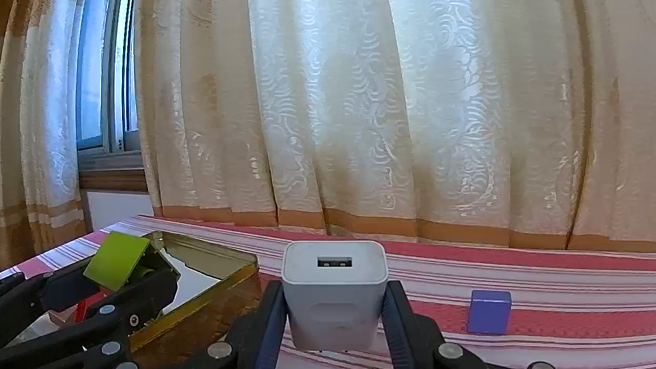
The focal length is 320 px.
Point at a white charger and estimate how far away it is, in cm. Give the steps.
Pixel: (332, 281)
Edges: (285, 296), (383, 295)
Span in pixels = sqrt((383 - 285)^2 + (296 - 295)^2) = 98 px
Physical span: about 3.4 cm
Distance from the camera = focal length * physical span / span in pixels = 320 * 3.4 / 98 = 11.1 cm
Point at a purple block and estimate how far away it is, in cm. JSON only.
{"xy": [488, 304], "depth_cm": 25.5}
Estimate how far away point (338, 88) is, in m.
0.48
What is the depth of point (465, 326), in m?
0.28
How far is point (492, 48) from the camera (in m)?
0.37
